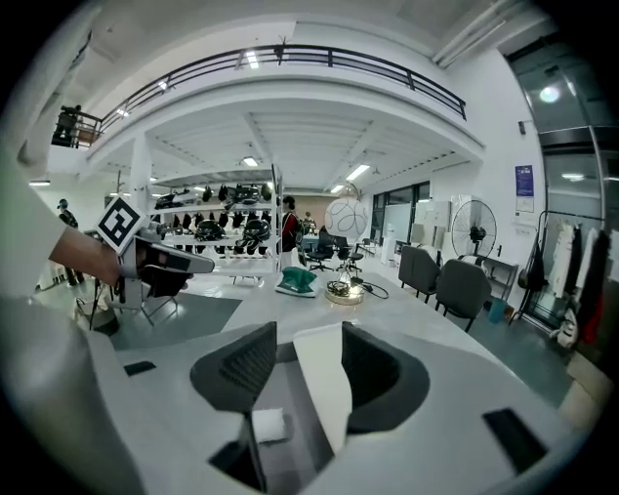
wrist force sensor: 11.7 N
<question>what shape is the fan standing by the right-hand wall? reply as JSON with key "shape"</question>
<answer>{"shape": "round"}</answer>
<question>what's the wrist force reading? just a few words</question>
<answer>11.7 N</answer>
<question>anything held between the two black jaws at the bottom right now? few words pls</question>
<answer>No, the jaws look open</answer>
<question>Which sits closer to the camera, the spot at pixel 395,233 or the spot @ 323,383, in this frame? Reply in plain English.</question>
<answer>Of the spot @ 323,383 and the spot at pixel 395,233, the one nearer the lens is the spot @ 323,383.</answer>
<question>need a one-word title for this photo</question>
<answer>Workshop</answer>
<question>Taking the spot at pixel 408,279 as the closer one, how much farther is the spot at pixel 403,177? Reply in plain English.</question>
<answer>With the spot at pixel 408,279 set to zero depth, the spot at pixel 403,177 sits at 2.33 m.</answer>
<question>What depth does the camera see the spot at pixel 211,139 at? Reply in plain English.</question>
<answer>Looking through the camera, the spot at pixel 211,139 is about 2.17 m away.</answer>
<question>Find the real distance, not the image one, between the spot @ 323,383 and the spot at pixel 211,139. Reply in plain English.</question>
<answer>distance from the spot @ 323,383 to the spot at pixel 211,139 is roughly 3.58 m</answer>
